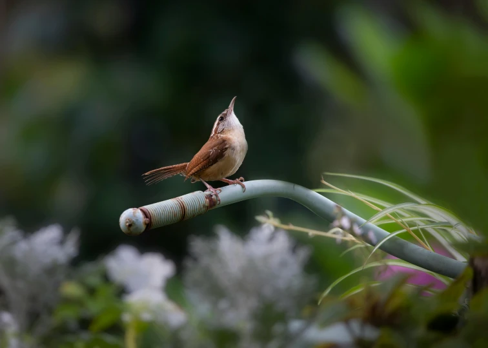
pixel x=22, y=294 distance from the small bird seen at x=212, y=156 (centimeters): 27.4
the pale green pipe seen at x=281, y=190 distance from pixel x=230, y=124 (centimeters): 27.7
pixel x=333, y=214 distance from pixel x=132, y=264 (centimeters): 36.7
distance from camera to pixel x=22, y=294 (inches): 41.6
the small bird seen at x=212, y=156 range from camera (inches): 40.9
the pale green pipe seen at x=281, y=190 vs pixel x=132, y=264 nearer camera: pale green pipe seen at x=281, y=190
